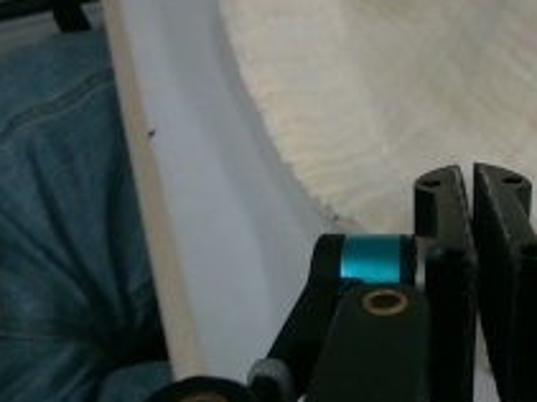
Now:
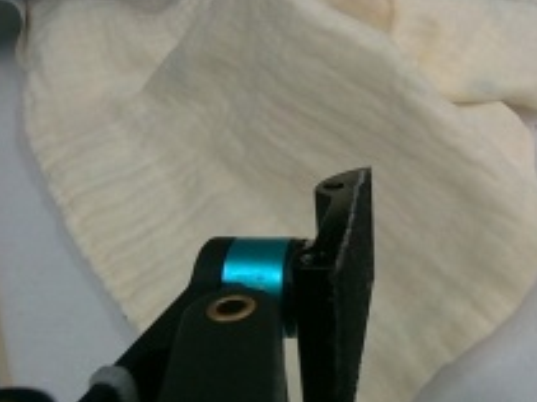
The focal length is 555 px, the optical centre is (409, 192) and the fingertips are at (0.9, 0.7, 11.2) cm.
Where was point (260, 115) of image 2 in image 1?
[502, 40]
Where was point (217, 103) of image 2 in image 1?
[432, 22]
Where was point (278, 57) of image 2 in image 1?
out of view
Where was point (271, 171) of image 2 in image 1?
[502, 105]
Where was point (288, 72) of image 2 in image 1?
out of view
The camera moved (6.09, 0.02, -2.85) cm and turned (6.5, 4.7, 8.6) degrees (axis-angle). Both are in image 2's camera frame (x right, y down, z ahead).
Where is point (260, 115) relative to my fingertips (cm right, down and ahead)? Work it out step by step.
Same point in image 1: (502, 40)
Lens distortion: small
Corrected for the turn = (502, 40) rotated by (-6.5, -4.7, -8.6) degrees = (436, 98)
Disparity in x = 436 - 260 = 176 px
Pixels from centre = 436 - 409 = 27 px
Depth = (focal length × move right - pixels from centre × move ahead) / disparity = (555 × 6.09 - 27 × (-2.85)) / 176 = (3379.95 - (-76.95)) / 176 = 3456.9 / 176 = 19.6 cm
Right of the camera = (x - centre x) × depth / focal length = (260 - 409) × 19.6 / 555 = -5.3 cm
Down from the camera = (y - centre y) × depth / focal length = (115 - 192) × 19.6 / 555 = -2.7 cm
From the fingertips = (right, down, depth) - fingertips = (-5.3, -2.7, 19.6) - (0.9, 0.7, 11.2) = (-6.2, -3.4, 8.4) cm
Would closing now pinch that exact spot? no
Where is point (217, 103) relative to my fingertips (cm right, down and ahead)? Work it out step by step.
Same point in image 1: (432, 22)
Lens distortion: small
Corrected for the turn = (432, 22) rotated by (-6.5, -4.7, -8.6) degrees = (366, 90)
Disparity in x = 366 - 217 = 149 px
Pixels from centre = 366 - 409 = -43 px
Depth = (focal length × move right - pixels from centre × move ahead) / disparity = (555 × 6.09 - (-43) × (-2.85)) / 149 = (3379.95 - 122.55) / 149 = 3257.4 / 149 = 21.9 cm
Right of the camera = (x - centre x) × depth / focal length = (217 - 409) × 21.9 / 555 = -7.6 cm
Down from the camera = (y - centre y) × depth / focal length = (103 - 192) × 21.9 / 555 = -3.5 cm
From the fingertips = (right, down, depth) - fingertips = (-7.6, -3.5, 21.9) - (0.9, 0.7, 11.2) = (-8.5, -4.2, 10.7) cm
Would closing now pinch that exact spot? no
